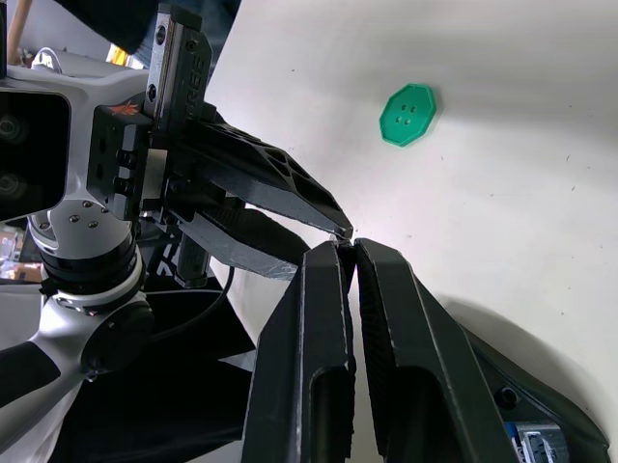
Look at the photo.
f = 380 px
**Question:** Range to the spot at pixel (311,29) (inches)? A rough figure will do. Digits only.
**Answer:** 16

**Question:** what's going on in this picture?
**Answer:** two black robot grippers meet tip to tip over a white table, with a small flat octagonal piece lying nearby.

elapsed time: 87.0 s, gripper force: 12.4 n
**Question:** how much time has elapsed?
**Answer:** 87.0 s

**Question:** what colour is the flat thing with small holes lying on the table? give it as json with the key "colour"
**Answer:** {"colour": "green"}

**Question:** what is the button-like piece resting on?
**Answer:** it's resting on a white tabletop.

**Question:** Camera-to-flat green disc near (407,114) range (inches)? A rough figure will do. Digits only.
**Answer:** 11

